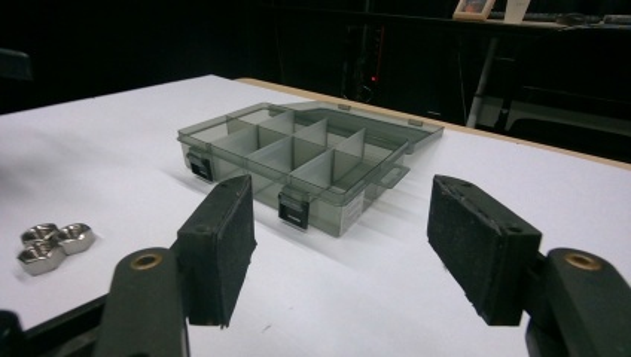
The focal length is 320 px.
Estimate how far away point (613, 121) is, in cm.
123.1
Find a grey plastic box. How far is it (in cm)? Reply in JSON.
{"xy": [270, 146], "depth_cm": 29.9}
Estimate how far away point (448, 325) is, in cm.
19.1
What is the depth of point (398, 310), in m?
0.20
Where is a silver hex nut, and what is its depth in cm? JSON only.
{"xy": [75, 238], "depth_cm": 22.8}
